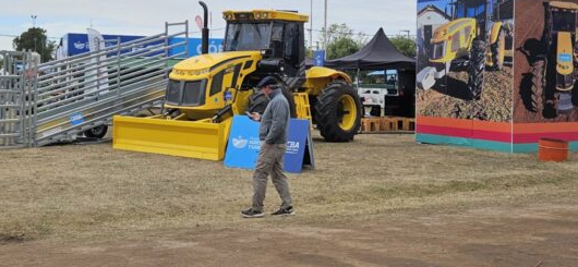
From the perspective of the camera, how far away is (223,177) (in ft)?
40.4

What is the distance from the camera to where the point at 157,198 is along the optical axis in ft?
34.4

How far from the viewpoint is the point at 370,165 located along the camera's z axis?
46.9 ft

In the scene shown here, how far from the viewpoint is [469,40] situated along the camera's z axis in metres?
17.9

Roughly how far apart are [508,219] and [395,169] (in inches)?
174

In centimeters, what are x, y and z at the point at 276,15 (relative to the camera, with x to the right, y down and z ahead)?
(-27, -250, 1639)

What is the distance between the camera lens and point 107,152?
1535cm

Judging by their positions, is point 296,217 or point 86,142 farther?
point 86,142

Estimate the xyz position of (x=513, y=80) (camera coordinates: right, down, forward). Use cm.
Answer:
(476, -115, 1697)

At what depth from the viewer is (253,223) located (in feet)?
29.6

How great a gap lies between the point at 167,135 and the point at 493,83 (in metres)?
7.27

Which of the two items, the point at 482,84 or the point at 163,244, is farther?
the point at 482,84

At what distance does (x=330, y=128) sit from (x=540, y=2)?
5313 mm

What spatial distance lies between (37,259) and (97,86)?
11.0 m

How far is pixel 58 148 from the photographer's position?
1588 centimetres

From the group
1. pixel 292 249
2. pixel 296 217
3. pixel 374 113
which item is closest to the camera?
pixel 292 249

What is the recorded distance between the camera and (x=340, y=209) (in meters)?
10.2

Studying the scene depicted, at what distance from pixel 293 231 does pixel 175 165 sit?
5387 mm

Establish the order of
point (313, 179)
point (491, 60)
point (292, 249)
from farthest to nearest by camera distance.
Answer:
point (491, 60), point (313, 179), point (292, 249)

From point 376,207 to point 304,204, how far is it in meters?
0.95

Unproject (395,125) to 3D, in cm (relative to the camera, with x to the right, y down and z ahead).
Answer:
(316, -24, 2365)

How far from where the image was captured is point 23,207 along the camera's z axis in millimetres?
9565

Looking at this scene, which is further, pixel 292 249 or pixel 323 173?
pixel 323 173
